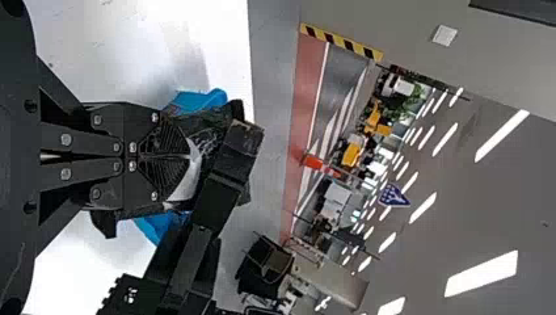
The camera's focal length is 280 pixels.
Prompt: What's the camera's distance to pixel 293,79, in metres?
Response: 3.155 m

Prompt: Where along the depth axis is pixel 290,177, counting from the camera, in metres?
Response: 5.014 m

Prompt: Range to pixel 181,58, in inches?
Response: 18.2 in

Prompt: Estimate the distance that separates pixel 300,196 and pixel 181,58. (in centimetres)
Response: 605.8 cm

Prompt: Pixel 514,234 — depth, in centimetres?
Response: 300.3 cm

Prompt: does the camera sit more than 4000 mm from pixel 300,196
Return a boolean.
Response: true

